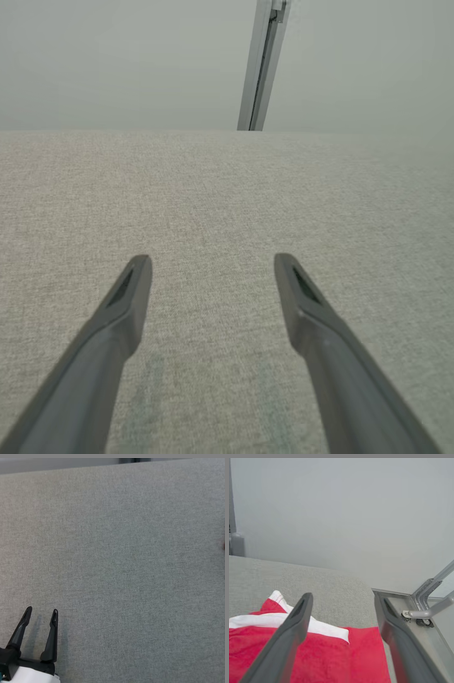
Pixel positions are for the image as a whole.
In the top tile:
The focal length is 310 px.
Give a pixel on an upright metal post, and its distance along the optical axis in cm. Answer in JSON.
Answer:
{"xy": [263, 64], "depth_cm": 66.3}

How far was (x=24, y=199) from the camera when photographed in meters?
0.213

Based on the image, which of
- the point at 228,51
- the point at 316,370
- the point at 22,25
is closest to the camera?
the point at 316,370

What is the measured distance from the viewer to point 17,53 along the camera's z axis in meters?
0.525

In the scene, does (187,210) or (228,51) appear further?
(228,51)

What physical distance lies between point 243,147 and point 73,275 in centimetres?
22.7

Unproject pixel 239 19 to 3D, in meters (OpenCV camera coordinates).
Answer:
(0.024, -0.392, 0.590)

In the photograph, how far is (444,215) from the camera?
0.269 m

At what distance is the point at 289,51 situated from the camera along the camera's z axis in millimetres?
659

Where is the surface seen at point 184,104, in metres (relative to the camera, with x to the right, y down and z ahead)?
(-0.088, -0.258, 0.658)

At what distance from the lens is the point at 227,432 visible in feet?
0.384

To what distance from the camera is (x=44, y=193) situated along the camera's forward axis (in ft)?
0.734

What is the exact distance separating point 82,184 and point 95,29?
0.448 meters

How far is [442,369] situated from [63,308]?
0.632 feet

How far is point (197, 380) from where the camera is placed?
0.428 ft

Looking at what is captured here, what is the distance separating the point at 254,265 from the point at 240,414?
0.085m

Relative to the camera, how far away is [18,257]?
170 millimetres

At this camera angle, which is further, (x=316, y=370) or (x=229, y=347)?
(x=229, y=347)
